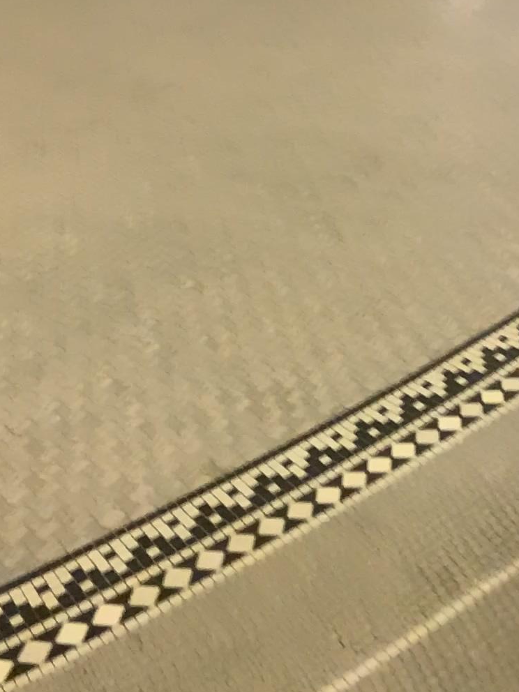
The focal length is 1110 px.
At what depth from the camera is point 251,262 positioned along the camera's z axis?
2797 millimetres

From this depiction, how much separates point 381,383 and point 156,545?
0.61 m

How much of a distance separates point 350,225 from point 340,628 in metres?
1.41

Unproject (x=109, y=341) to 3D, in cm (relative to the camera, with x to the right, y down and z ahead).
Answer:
(-34, -1, 253)

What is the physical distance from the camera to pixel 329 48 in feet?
14.0

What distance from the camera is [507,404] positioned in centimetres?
220

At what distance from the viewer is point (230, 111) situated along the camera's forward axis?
3759 millimetres

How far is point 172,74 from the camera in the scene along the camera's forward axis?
413 centimetres

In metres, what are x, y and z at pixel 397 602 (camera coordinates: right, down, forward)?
(0.22, 0.41, 1.78)

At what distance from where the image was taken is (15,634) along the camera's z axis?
5.87 feet

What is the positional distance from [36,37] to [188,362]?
2.73 m

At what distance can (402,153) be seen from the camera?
10.9 feet

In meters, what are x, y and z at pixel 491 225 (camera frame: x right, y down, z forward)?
(0.61, -0.31, 2.86)

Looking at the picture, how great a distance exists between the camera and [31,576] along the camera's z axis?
1.90 meters

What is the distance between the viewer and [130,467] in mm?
2128
